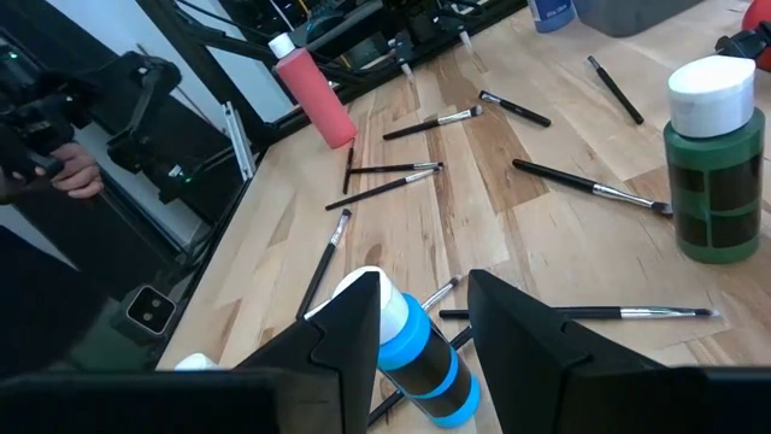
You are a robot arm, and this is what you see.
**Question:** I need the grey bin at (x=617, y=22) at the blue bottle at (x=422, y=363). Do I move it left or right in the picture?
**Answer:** Left.

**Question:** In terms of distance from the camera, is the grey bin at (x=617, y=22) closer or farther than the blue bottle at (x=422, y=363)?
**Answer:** Farther.

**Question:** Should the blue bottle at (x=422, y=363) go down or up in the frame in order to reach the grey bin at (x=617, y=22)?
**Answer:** Up.

